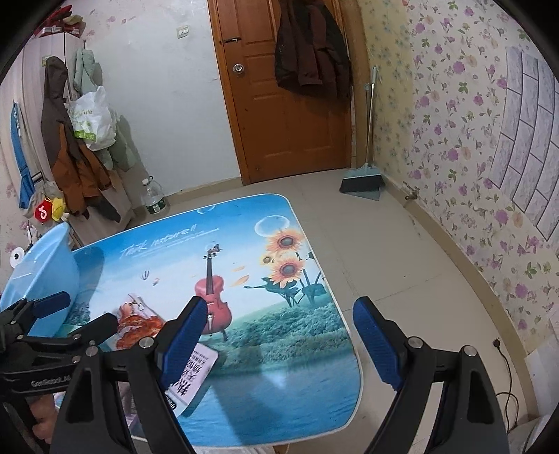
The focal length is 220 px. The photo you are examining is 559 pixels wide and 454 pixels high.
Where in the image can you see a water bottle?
[154,199]

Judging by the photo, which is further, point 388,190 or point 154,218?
point 154,218

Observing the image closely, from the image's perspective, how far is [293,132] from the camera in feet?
4.742

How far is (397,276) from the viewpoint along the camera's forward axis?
0.850m

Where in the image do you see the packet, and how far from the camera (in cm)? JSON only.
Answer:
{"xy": [140, 321], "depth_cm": 18.5}

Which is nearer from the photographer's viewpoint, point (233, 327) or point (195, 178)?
point (233, 327)

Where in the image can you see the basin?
(45, 276)

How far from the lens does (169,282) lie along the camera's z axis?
0.240 m

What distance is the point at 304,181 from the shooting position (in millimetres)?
1580

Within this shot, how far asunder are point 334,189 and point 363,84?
31.76 inches

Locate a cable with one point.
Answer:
(507, 367)

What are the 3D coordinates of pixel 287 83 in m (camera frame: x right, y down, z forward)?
(0.048, -1.046, 1.154)

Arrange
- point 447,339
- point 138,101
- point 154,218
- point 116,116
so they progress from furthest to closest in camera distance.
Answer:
1. point 154,218
2. point 138,101
3. point 116,116
4. point 447,339

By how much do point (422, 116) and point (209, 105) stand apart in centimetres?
132.9

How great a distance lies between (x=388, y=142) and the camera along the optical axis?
1196mm

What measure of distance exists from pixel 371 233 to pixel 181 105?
1475 mm

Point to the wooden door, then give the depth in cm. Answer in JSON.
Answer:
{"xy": [287, 122], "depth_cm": 138.6}

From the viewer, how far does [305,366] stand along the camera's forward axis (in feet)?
0.497

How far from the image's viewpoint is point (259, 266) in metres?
0.246

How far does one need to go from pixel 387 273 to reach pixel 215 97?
148.8cm

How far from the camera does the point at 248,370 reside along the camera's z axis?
154mm

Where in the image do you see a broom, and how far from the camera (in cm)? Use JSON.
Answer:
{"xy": [363, 182], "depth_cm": 131.9}

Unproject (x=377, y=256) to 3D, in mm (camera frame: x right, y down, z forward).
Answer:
(470, 81, 957)
